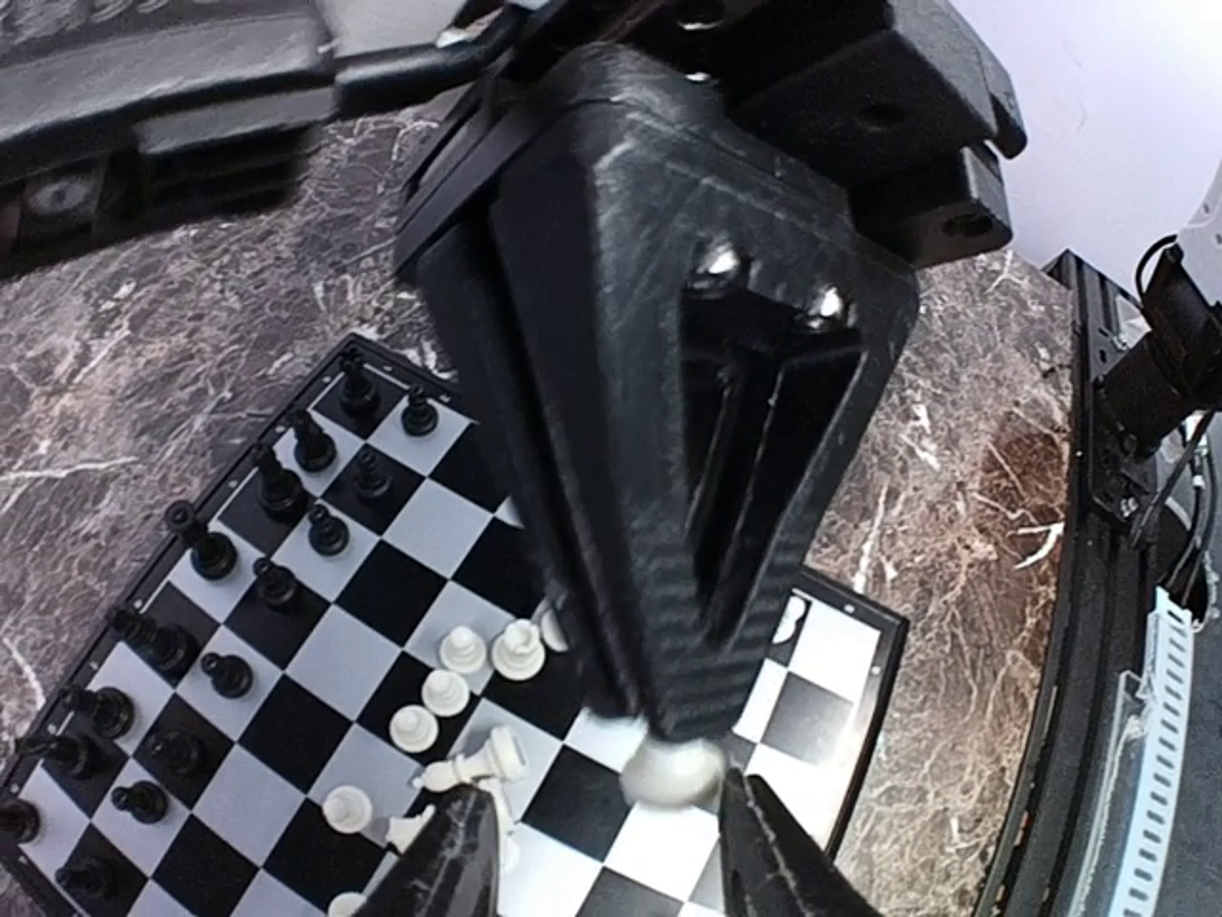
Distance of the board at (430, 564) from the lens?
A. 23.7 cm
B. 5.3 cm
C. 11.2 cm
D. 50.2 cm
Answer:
A
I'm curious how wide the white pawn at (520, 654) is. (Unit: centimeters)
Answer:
1.7 cm
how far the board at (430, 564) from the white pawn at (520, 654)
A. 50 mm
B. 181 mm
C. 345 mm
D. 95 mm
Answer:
A
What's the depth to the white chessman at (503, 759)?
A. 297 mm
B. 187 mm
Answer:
B
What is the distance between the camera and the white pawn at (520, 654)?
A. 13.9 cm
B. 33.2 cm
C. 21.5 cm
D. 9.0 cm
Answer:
C
